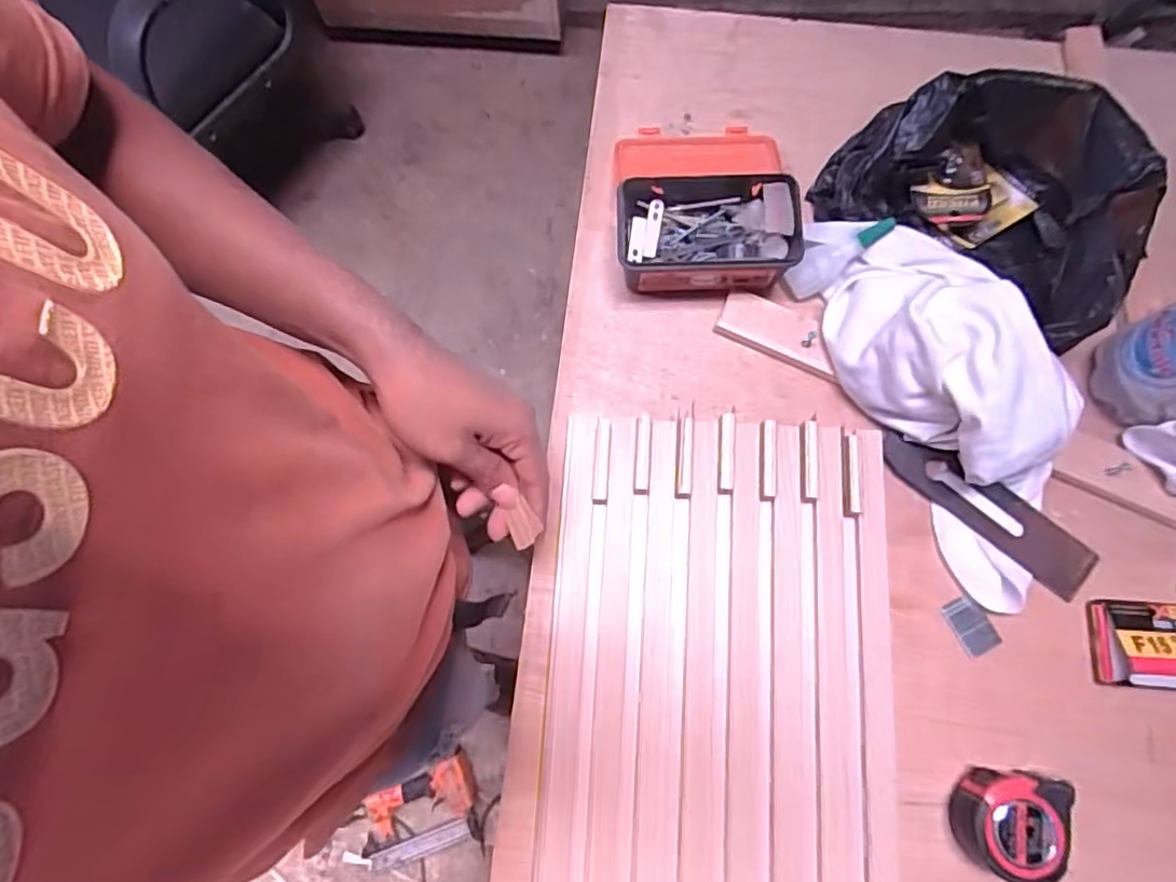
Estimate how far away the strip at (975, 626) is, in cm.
50.5
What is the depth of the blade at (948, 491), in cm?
51.5
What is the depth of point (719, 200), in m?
0.527
